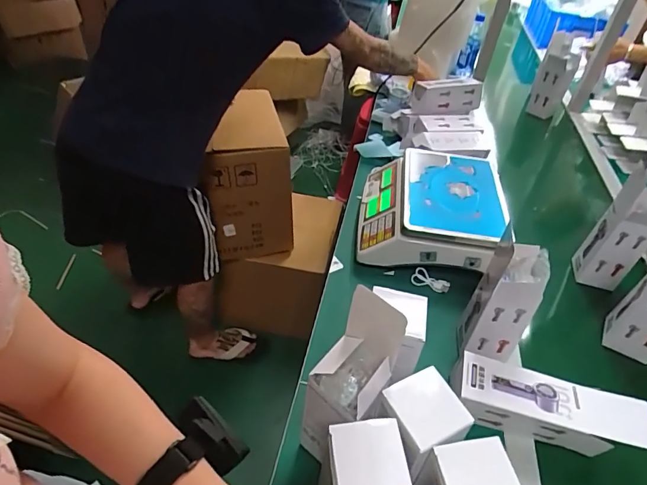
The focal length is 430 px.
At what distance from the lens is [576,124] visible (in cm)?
134.8

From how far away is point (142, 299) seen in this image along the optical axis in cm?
148.7

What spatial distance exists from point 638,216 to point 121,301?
1471 mm

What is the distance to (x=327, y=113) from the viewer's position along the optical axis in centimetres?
253.9

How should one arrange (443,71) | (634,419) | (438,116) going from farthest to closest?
1. (443,71)
2. (438,116)
3. (634,419)

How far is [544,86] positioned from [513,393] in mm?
1075

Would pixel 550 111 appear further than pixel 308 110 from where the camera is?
No

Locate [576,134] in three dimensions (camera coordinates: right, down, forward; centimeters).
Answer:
(81.6, -34.9, 136.3)

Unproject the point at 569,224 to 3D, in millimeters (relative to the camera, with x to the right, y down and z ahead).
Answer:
(940, -69, 1616)

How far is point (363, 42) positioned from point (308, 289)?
0.735 meters

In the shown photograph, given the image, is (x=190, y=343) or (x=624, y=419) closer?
(x=624, y=419)

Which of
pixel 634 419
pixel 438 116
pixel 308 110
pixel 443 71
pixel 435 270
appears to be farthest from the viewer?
pixel 308 110

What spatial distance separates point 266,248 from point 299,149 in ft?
4.325

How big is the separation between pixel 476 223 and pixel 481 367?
26.9cm

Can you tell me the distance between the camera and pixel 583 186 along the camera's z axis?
145.1 centimetres

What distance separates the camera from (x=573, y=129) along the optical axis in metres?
1.373

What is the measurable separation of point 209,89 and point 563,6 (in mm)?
1580

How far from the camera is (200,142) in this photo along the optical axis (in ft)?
4.593

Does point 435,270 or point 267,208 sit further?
point 267,208

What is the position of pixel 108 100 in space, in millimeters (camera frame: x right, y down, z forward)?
(-686, -454, 1392)

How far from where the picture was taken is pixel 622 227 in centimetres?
71.9

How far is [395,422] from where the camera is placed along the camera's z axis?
432mm

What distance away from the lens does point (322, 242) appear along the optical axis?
1377mm
